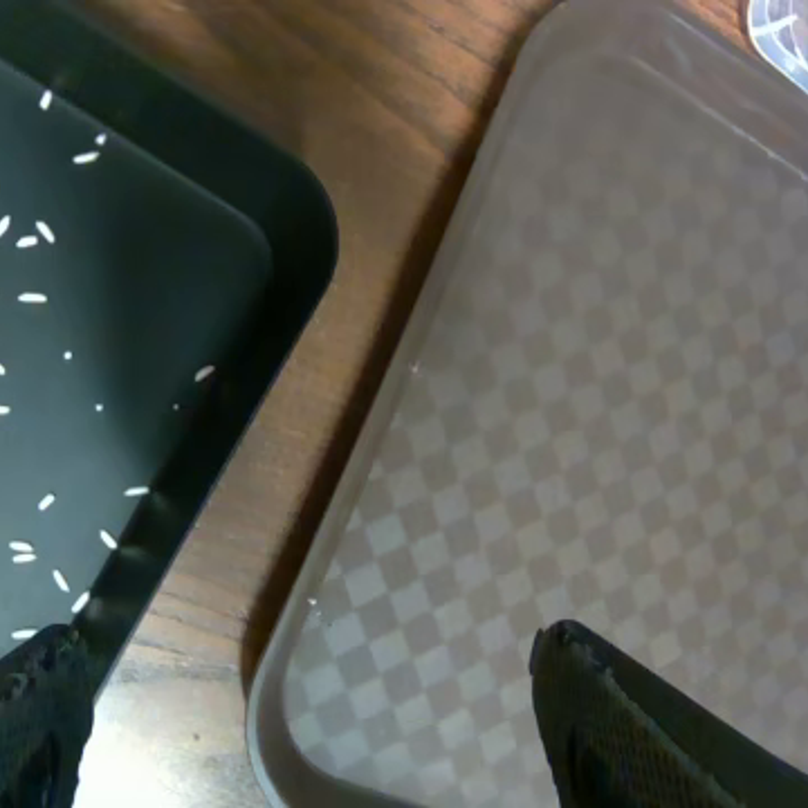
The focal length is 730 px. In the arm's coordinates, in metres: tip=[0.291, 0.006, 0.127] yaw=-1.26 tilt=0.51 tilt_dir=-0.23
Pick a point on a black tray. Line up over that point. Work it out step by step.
Black tray: pixel (182, 277)
Spot straight below the gripper: (200, 525)
Error right in the image ≈ -0.001 m
Error up in the image ≈ 0.069 m
Image right, in the arm's axes = (cos(yaw), sin(yaw)) = (cos(-1.26), sin(-1.26)) = (0.306, -0.952)
Image up, in the arm's axes = (-sin(yaw), cos(yaw)) = (0.952, 0.306)
Move = error right × image right + error up × image up = -0.001 × (0.306, -0.952) + 0.069 × (0.952, 0.306) = (0.065, 0.022) m
Target = tip + move = (0.291, 0.006) + (0.065, 0.022) = (0.356, 0.028) m
Distance to move = √(0.065² + 0.022²) = 0.069 m
Lined up already (within 0.02 m)? 0.069 ≥ 0.02, so no
